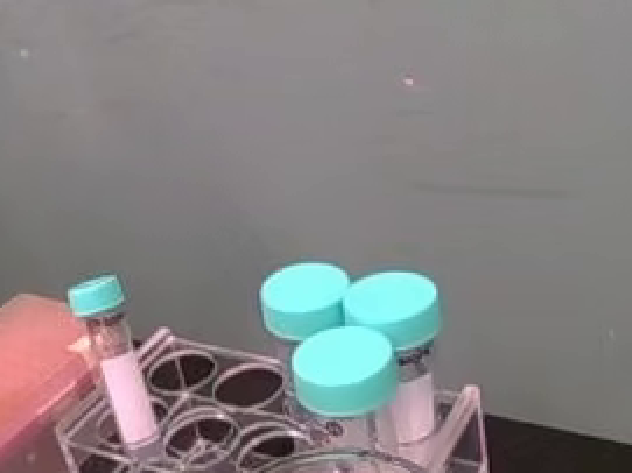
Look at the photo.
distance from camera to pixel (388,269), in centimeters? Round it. 80
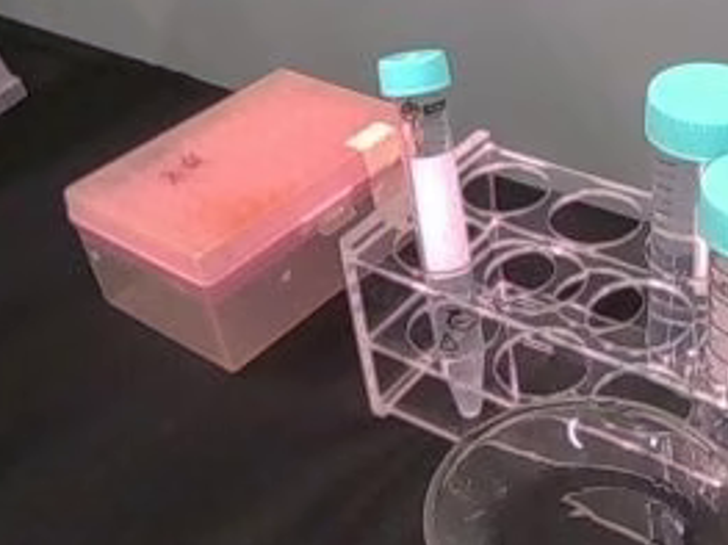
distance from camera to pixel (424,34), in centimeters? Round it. 87
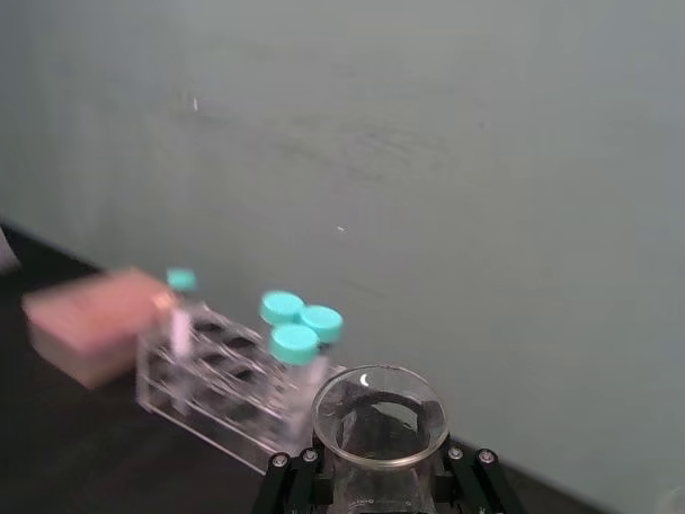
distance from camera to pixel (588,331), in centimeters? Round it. 61
